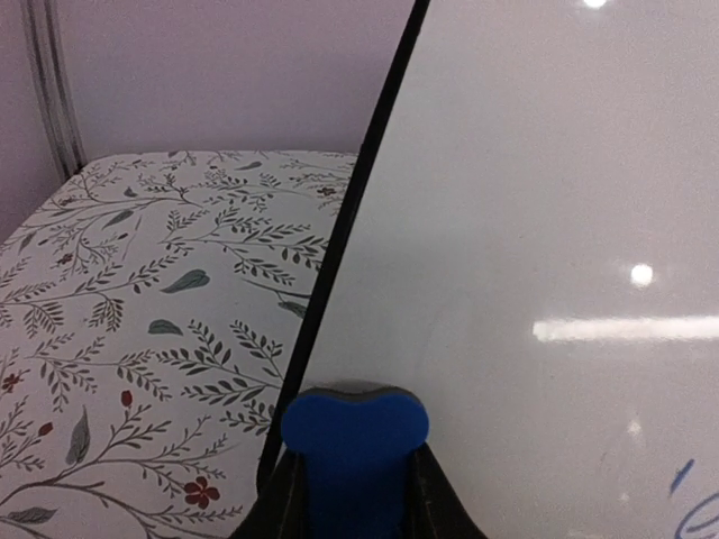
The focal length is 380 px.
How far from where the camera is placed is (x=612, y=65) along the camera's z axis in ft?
0.312

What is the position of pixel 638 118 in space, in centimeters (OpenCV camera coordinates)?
(8.9, -4.6, 9.2)

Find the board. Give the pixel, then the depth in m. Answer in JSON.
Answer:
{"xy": [539, 226], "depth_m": 0.098}

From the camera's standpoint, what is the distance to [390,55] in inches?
13.19

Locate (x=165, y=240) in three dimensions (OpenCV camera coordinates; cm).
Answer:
(-13.9, -1.7, 25.7)

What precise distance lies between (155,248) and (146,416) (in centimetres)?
13.5

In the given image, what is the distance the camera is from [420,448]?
3.39 inches

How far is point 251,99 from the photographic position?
0.365 meters

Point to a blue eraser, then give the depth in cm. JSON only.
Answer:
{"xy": [355, 432], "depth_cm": 8.3}

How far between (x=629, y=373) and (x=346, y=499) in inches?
3.35

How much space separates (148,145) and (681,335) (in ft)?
1.609

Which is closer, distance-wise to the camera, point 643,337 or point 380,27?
point 643,337

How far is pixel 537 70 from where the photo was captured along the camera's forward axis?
3.96 inches

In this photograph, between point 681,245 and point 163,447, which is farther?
point 163,447

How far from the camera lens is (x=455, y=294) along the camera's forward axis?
102 mm

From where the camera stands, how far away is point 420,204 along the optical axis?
10.5 cm

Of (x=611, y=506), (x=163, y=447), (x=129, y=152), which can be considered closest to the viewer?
(x=611, y=506)

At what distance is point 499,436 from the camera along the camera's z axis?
0.097 meters

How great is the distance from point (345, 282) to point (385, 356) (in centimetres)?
2.3
